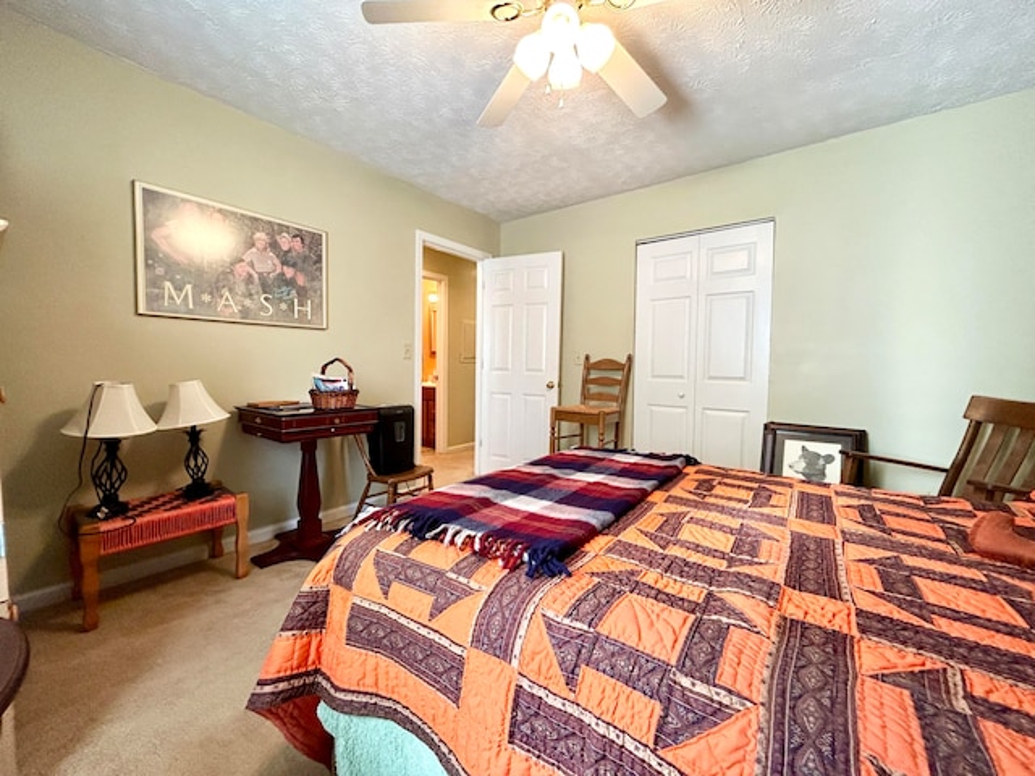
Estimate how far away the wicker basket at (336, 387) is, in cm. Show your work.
Opposite edges: (333, 357), (333, 409)
Real size ~ 29.8 cm
Size in the image = 409 - 357 = 52 px
Focal length ~ 440 px
Distance from the camera = focal length * real size / size in the image = 440 * 29.8 / 52 = 252.2 cm
